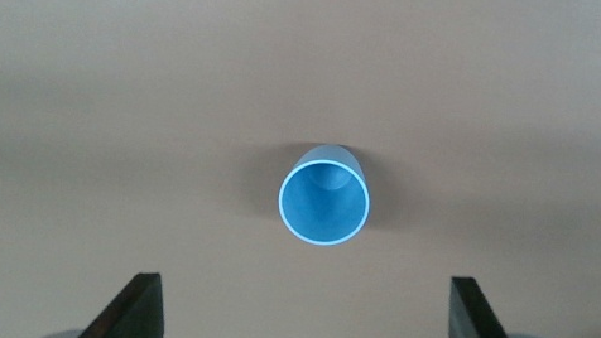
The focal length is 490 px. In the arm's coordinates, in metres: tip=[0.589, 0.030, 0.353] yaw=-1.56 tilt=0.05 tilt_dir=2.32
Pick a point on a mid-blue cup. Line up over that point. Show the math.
Mid-blue cup: pixel (323, 199)
Spot straight below the gripper: (341, 116)
Gap right in the image ≈ -0.019 m
Gap up in the image ≈ -0.085 m
Image right, in the arm's axes = (cos(yaw), sin(yaw)) = (cos(-1.56), sin(-1.56)) = (0.011, -1.000)
Image up, in the arm's axes = (-sin(yaw), cos(yaw)) = (1.000, 0.011)
Move = gap right × image right + gap up × image up = -0.019 × (0.011, -1.000) + (-0.085) × (1.000, 0.011) = (-0.085, 0.018) m
New position = tip + move = (0.589, 0.030) + (-0.085, 0.018) = (0.504, 0.048) m
Distance to move = √((-0.085)² + 0.018²) = 0.087 m
Lined up to begin with (within 0.02 m)? 0.087 ≥ 0.02, so no
